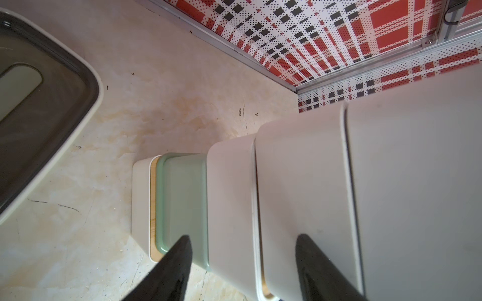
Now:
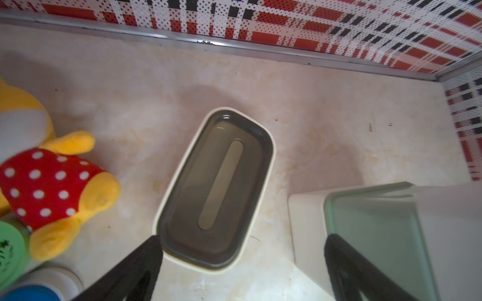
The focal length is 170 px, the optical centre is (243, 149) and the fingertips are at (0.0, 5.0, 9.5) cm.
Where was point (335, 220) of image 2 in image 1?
[164, 179]
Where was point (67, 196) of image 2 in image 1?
out of view
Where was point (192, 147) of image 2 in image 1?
out of view
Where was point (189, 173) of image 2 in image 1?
out of view
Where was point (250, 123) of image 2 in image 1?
[60, 50]
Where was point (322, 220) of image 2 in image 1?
[150, 181]
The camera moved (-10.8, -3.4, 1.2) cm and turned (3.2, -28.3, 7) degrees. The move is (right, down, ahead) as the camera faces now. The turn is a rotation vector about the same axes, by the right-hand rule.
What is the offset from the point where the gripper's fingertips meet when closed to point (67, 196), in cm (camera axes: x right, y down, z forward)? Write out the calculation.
Same point in image 1: out of view, so can't triangulate
Estimated depth ≈ 18.6 cm
Right of the camera ≈ -19.4 cm
Down from the camera ≈ 4.9 cm
Offset = (right, down, depth) − fingertips = (-19.4, 4.9, 18.6) − (0.0, 5.0, 9.5) = (-19.4, -0.1, 9.1) cm
Between the fingers? no
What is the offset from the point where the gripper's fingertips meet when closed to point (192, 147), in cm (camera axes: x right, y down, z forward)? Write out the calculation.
Same point in image 1: out of view, so can't triangulate
Estimated depth ≈ 22.0 cm
Right of the camera = (x − centre x) × depth ÷ focal length = (192 − 243) × 22.0 ÷ 170 = -6.6 cm
Down from the camera = (y − centre y) × depth ÷ focal length = (147 − 149) × 22.0 ÷ 170 = -0.3 cm
Offset = (right, down, depth) − fingertips = (-6.6, -0.3, 22.0) − (0.0, 5.0, 9.5) = (-6.6, -5.3, 12.5) cm
Between the fingers? no
